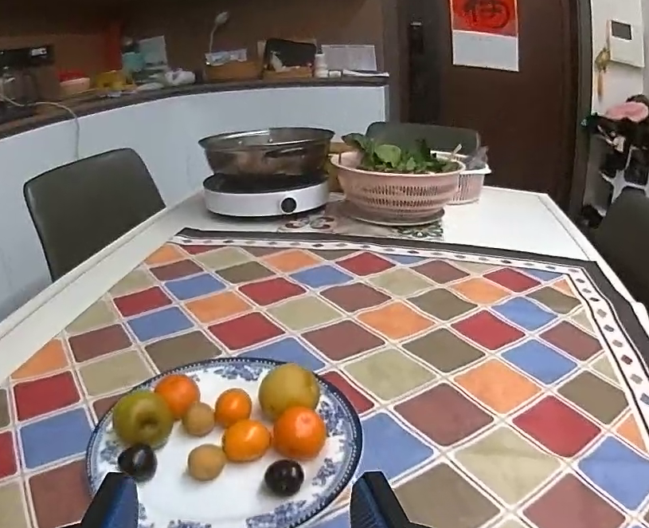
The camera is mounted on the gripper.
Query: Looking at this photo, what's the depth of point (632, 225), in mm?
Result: 766
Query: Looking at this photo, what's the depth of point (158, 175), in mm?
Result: 1838
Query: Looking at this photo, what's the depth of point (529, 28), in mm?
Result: 2057
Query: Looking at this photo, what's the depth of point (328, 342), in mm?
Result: 509
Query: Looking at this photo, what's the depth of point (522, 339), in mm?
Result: 517
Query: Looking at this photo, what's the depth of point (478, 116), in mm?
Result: 2272
